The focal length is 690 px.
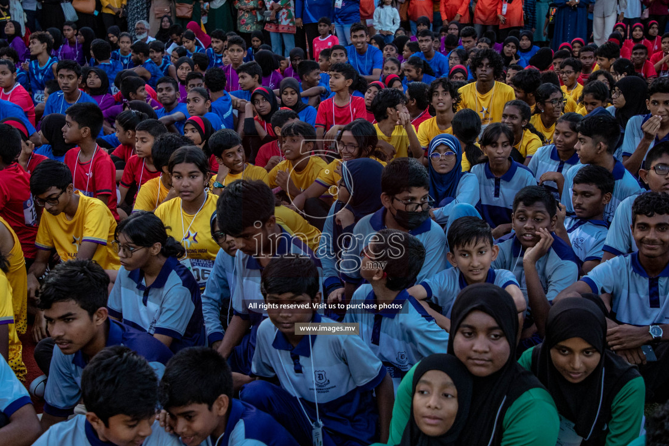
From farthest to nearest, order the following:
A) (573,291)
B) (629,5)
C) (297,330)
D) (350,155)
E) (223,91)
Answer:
(629,5) > (223,91) > (350,155) > (573,291) > (297,330)

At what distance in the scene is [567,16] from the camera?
12.4m

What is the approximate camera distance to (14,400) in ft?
9.01

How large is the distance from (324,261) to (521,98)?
12.5 ft

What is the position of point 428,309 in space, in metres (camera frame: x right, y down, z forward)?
(0.47, 0.43, 3.44)

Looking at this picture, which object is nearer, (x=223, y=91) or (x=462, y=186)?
(x=462, y=186)

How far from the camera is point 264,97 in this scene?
7.19m

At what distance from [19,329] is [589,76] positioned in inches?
267

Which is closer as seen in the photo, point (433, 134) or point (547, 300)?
point (547, 300)

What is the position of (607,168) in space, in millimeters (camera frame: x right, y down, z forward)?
(1935, -388, 4890)

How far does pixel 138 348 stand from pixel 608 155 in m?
3.52

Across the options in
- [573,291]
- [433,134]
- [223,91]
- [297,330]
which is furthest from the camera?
[223,91]

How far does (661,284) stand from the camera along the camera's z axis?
3.62 meters

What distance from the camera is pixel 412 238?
3374mm

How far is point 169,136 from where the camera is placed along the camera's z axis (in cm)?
518

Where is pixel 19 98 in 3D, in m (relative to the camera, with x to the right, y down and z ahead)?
(-3.68, -1.45, 7.99)

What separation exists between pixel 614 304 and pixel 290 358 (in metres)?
1.83

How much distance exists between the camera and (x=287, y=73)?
1069cm

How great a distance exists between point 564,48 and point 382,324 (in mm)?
8086

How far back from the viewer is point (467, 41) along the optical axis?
35.9 ft

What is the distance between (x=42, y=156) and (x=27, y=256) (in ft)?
3.66

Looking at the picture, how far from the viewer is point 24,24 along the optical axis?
1268 cm

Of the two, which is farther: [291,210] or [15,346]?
[291,210]
